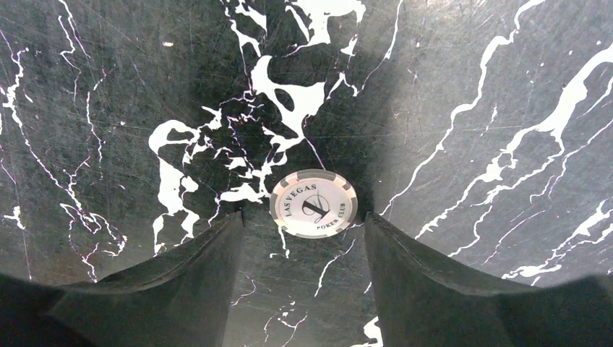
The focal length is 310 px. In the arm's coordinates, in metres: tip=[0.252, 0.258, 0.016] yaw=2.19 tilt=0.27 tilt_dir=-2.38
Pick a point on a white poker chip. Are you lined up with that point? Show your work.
White poker chip: at (314, 199)
Going straight down, the gripper lands at: (303, 216)
Error right in the picture ≈ 0.005 m
Error up in the picture ≈ 0.012 m
Picture right, in the arm's axes = (cos(yaw), sin(yaw)) = (cos(2.19), sin(2.19)) = (-0.580, 0.814)
Picture up, in the arm's axes = (-sin(yaw), cos(yaw)) = (-0.814, -0.580)
Move = error right × picture right + error up × picture up = 0.005 × (-0.580, 0.814) + 0.012 × (-0.814, -0.580) = (-0.013, -0.003) m
New position = tip + move = (0.252, 0.258) + (-0.013, -0.003) = (0.239, 0.255) m
Distance to move = √((-0.013)² + (-0.003)²) = 0.013 m
Lined up (within 0.02 m)? 0.013 < 0.02, so yes
